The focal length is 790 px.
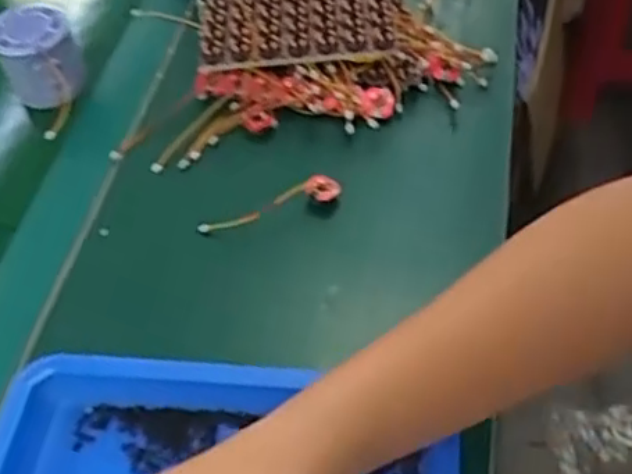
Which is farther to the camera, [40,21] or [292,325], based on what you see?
[292,325]

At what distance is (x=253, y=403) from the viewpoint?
0.401 metres

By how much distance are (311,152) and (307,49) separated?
0.069 metres

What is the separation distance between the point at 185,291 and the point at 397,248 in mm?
187

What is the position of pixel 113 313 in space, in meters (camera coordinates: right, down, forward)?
(-0.175, 0.066, 0.696)

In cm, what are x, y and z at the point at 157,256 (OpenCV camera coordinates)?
(-13.1, 1.6, 66.4)

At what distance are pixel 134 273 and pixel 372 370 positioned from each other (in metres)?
0.403

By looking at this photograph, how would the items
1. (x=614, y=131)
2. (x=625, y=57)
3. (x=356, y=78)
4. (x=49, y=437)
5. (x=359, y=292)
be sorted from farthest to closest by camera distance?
1. (x=614, y=131)
2. (x=625, y=57)
3. (x=359, y=292)
4. (x=356, y=78)
5. (x=49, y=437)

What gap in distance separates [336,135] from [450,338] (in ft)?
0.789

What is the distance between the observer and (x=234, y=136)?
53.6 cm

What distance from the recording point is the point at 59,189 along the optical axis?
0.671 meters

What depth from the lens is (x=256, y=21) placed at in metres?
0.548

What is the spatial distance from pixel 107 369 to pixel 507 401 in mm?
195

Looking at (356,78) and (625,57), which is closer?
(356,78)

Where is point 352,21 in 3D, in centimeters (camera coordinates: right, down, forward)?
(2.5, -14.7, 53.9)

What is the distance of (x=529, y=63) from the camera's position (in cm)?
128.0

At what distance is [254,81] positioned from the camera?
1.768 ft

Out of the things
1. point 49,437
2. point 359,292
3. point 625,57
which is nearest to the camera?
point 49,437

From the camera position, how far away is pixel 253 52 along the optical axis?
53.0 cm

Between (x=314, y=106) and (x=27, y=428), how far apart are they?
0.265 meters

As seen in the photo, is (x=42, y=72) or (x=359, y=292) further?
(x=359, y=292)

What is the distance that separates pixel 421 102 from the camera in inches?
21.57

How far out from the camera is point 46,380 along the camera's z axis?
0.402 m
